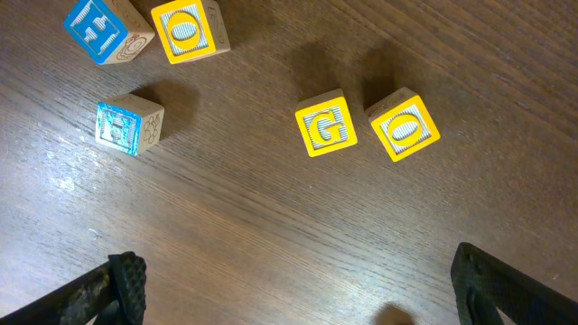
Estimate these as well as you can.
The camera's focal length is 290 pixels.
If a tool sweeps the yellow cube at (x=400, y=118) rightward in the camera image, does the yellow cube at (x=400, y=118) get closer to the blue block at (x=93, y=25)?
Answer:
No
Sweeping a vertical line from the image's left edge toward its right, would it reach the blue block at (x=93, y=25) before the yellow cube at (x=400, y=118)?
Answer:
Yes
In top-left-origin pixel coordinates, is the y of the yellow cube at (x=400, y=118) minus the y of the blue block at (x=93, y=25) positive or negative?
Answer:
Positive
